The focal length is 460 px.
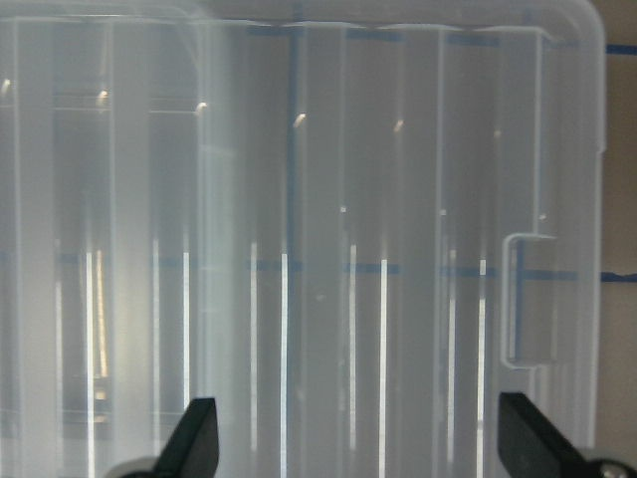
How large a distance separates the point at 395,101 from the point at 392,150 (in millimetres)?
51

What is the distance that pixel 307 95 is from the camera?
47.3 centimetres

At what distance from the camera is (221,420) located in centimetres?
47.8

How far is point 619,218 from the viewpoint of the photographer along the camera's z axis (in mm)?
487

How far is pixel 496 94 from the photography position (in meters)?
0.480

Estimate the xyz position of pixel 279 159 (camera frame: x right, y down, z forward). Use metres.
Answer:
(-0.042, -0.081, 0.474)

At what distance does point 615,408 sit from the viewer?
0.493 meters

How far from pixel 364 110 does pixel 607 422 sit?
0.422 m

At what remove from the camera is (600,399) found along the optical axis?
1.622 feet

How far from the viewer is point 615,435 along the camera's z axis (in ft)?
1.622

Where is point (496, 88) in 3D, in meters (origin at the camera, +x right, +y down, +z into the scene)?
(0.182, -0.156, 0.479)

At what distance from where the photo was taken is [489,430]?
49.0 centimetres

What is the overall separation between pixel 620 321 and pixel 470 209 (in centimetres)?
20.2

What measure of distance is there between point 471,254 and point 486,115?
0.145 meters

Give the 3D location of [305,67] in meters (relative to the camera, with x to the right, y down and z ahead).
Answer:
(-0.016, -0.175, 0.472)

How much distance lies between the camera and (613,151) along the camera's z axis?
485mm
